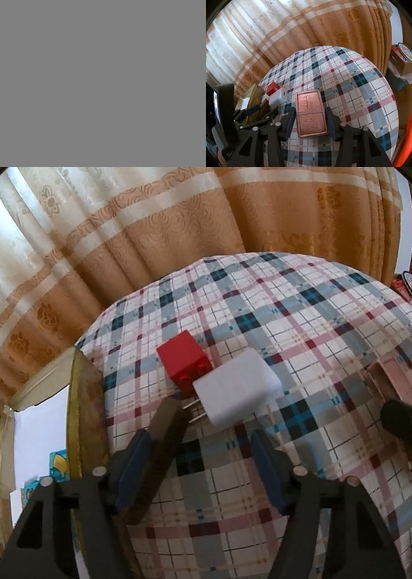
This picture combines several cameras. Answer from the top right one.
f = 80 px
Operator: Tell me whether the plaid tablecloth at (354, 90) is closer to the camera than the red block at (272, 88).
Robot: yep
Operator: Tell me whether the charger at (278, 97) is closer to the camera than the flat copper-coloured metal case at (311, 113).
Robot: nope
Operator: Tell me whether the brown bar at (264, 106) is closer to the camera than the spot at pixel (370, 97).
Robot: nope
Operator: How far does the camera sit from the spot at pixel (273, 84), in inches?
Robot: about 9.0 in
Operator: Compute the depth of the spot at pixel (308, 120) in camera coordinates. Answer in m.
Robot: about 0.102 m
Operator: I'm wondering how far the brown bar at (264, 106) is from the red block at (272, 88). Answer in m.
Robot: about 0.058 m
